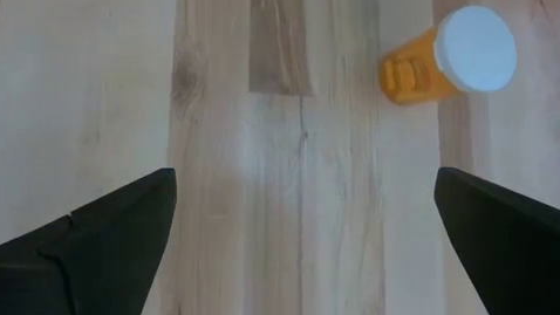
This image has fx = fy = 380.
> Before grasping the white cap at column 473, row 46, what lateral and vertical alignment move is needed?
(1) right: 0.09 m, then down: 0.02 m (2) left: 0.09 m, then up: 0.02 m (3) right: 0.09 m, then up: 0.02 m (4) left: 0.09 m, then down: 0.02 m
3
> Quick check: fingertips to the white cap at column 473, row 46, along the approach axis, how far?
(1) 0.05 m (2) 0.09 m (3) 0.19 m
2
